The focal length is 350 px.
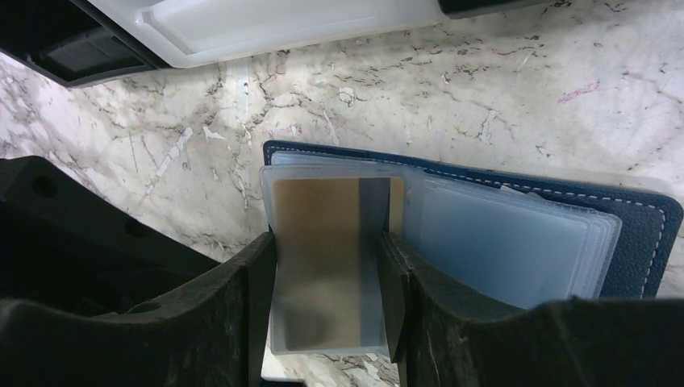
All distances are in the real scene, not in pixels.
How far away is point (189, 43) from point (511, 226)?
0.140 m

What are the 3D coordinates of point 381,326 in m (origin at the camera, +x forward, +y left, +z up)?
(0.164, -0.017, -0.061)

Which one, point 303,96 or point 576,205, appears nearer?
point 576,205

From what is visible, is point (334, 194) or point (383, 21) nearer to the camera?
point (383, 21)

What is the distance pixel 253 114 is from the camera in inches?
7.14

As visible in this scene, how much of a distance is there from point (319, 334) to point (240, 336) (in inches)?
3.02

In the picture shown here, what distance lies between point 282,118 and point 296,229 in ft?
0.194

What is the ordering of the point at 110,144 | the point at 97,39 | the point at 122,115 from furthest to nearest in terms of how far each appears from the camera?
the point at 110,144 > the point at 122,115 > the point at 97,39

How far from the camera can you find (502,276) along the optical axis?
125 mm

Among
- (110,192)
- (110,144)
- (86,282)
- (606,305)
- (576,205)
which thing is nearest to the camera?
(606,305)

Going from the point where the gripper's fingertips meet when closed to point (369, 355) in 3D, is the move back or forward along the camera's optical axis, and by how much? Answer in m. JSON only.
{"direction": "forward", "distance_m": 0.039}

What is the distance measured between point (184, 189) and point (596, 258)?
23.1 cm

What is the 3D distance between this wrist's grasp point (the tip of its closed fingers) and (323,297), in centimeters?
2.9

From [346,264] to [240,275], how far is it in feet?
0.206

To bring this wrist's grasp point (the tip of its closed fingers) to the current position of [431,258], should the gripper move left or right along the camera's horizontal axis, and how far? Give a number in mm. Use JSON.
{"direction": "right", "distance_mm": 42}

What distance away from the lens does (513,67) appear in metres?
0.111

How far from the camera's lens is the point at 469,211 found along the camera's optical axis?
12.8 cm

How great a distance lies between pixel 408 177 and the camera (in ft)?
0.461

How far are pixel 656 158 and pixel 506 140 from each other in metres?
0.040

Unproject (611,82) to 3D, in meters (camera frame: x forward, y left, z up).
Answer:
(0.099, -0.077, 0.033)

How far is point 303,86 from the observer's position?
159mm

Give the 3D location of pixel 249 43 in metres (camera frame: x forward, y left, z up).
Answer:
(0.128, 0.035, 0.056)

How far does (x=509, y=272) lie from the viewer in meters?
0.123

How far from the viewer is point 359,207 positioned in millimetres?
143

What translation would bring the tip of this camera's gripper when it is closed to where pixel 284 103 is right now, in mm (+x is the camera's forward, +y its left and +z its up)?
(18, 22, 63)

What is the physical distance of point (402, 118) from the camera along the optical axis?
13.7 centimetres
